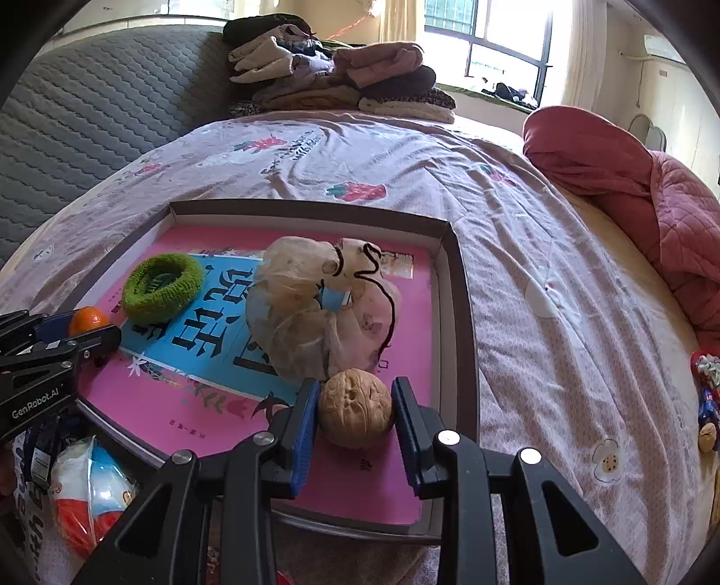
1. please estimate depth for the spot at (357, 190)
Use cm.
31.8
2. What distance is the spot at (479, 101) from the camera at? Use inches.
70.5
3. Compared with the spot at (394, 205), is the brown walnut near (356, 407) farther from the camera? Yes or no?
no
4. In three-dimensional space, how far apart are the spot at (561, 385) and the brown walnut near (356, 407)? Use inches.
5.6
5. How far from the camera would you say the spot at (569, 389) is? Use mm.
138
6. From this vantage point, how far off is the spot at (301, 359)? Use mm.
134
